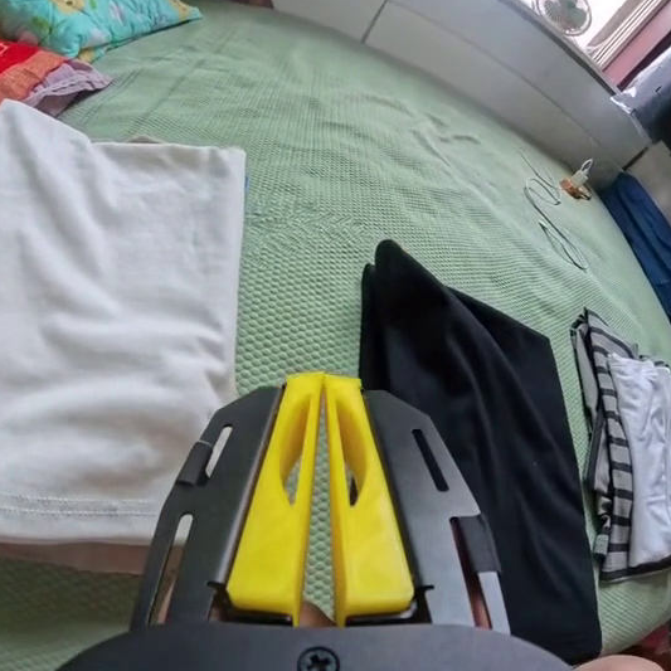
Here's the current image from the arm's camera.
The distance from the camera to the black short sleeve shirt @ (471, 416) is 34.8 centimetres.
Out of the green bed @ (320, 136) and the spot at pixel (90, 583), the one further from the camera is the green bed @ (320, 136).
From where the picture was taken, the spot at pixel (96, 197) is about 23.6 centimetres away.
